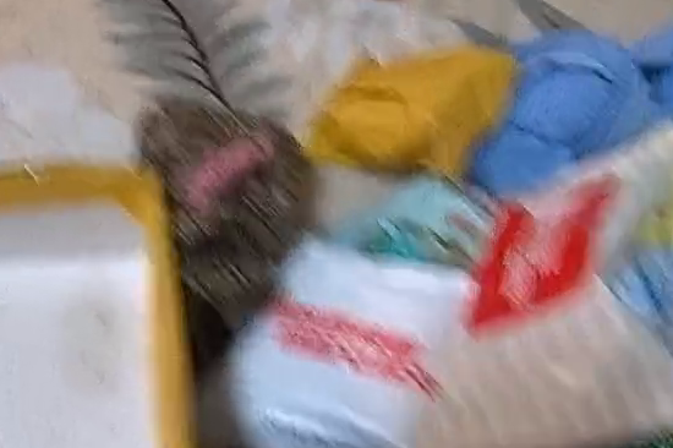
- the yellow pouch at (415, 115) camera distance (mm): 254
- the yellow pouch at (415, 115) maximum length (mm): 66
